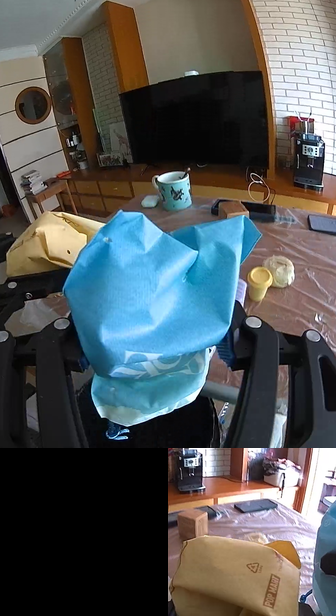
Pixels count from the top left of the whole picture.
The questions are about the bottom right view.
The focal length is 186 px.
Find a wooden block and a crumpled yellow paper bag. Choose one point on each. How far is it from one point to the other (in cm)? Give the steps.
Wooden block: pixel (192, 526), depth ≈ 41.3 cm
Crumpled yellow paper bag: pixel (236, 600), depth ≈ 7.3 cm
Difference across the image ≈ 10.8 cm
Depth difference = 41.3 − 7.3 = 34.0 cm
Straight-line distance = √(difference across the image² + depth difference²) = √(10.8² + 34.0²) = 35.7 cm
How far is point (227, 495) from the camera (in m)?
1.539
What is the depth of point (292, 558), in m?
0.097
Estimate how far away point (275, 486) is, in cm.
173.6
